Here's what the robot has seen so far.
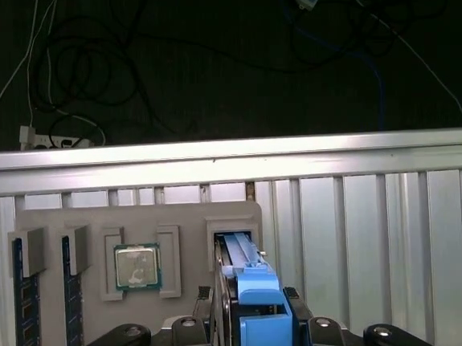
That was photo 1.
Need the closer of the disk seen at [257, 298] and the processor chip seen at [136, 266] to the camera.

The disk

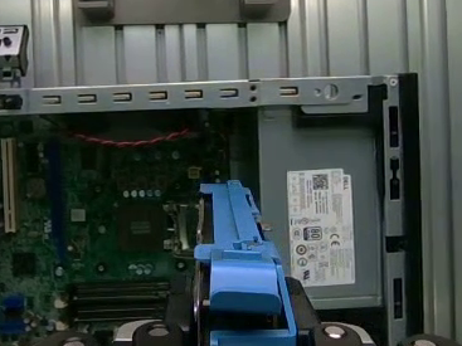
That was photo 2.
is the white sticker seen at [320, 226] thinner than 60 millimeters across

Yep

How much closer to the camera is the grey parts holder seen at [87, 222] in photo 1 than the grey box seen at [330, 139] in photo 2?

62 millimeters

